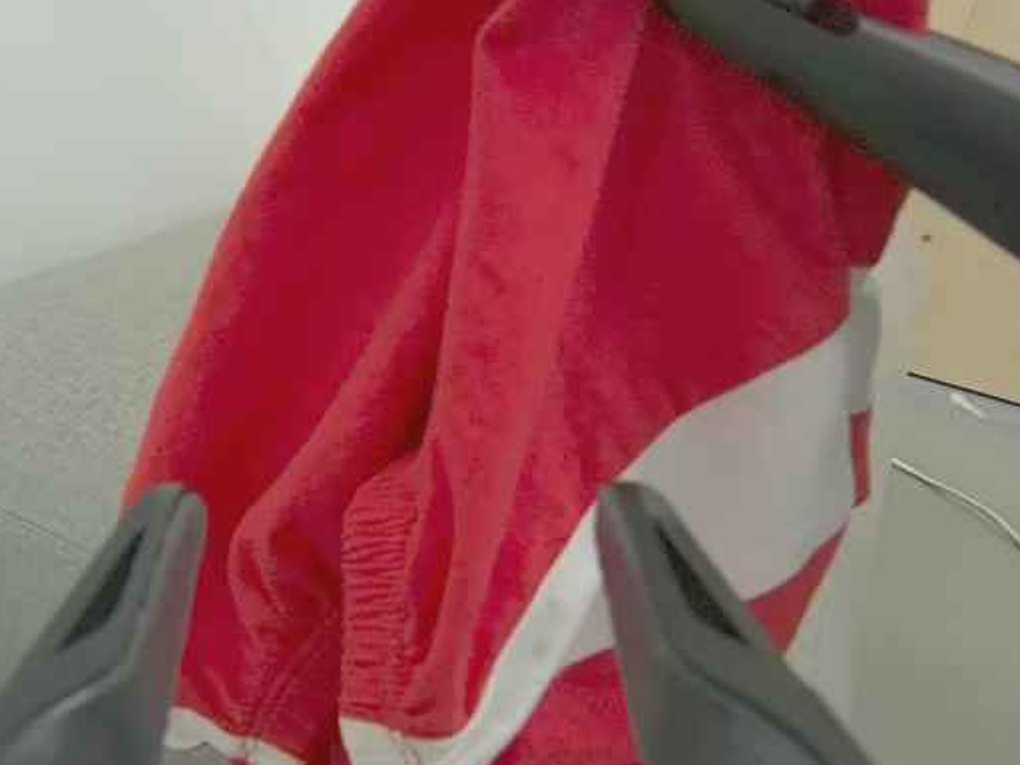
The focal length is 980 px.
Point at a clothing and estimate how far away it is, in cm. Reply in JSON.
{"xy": [536, 307], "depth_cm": 15.4}
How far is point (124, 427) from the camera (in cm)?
48.4
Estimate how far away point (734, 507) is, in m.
0.18
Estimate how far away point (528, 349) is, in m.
0.15
